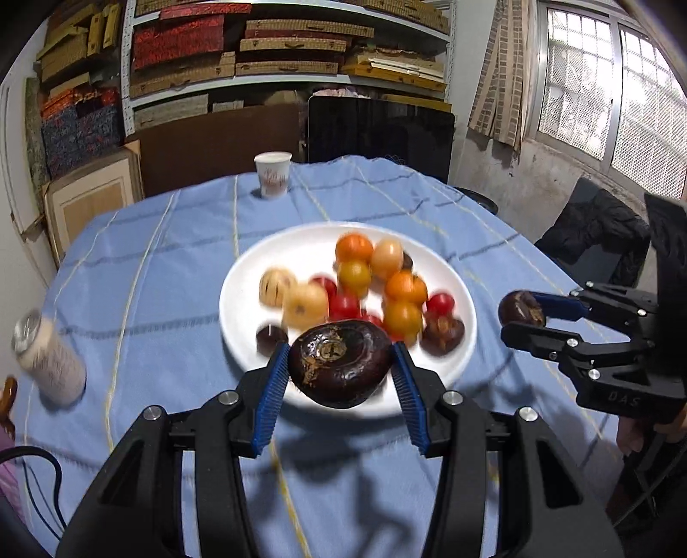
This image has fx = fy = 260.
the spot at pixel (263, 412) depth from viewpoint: 76 millimetres
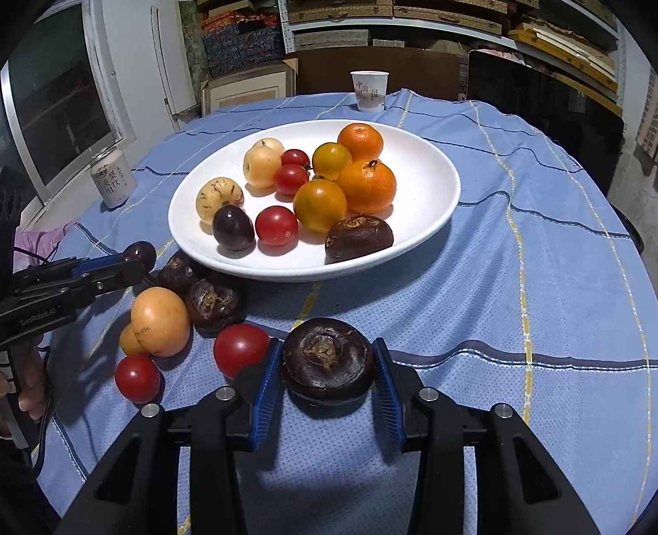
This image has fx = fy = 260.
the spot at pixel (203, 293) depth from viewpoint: 148 millimetres
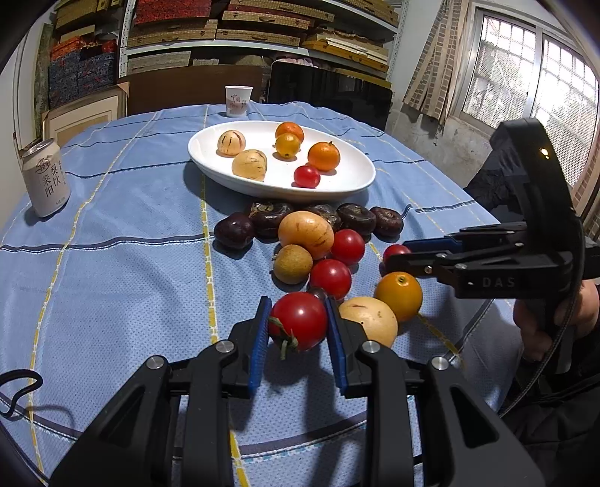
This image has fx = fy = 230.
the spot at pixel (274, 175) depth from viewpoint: 280 millimetres
